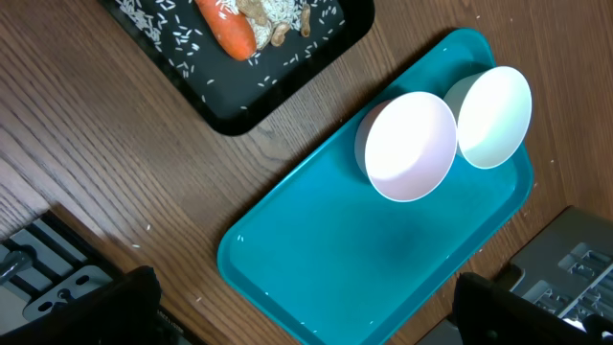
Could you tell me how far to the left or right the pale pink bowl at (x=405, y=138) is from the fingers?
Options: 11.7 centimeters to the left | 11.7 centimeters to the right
11.7 centimeters to the right
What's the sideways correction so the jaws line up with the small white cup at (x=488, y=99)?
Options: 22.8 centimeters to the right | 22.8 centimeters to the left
22.8 centimeters to the right
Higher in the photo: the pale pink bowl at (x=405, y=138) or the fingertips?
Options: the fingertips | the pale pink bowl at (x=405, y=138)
the pale pink bowl at (x=405, y=138)
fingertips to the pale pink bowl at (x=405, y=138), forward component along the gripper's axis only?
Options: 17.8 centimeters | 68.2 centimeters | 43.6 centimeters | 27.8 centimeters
27.8 centimeters
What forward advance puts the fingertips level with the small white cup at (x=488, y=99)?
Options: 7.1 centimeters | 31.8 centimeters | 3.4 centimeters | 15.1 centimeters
31.8 centimeters
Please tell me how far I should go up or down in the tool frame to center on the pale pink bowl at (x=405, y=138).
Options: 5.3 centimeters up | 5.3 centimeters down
5.3 centimeters down
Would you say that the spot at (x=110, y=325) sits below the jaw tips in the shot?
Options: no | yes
yes
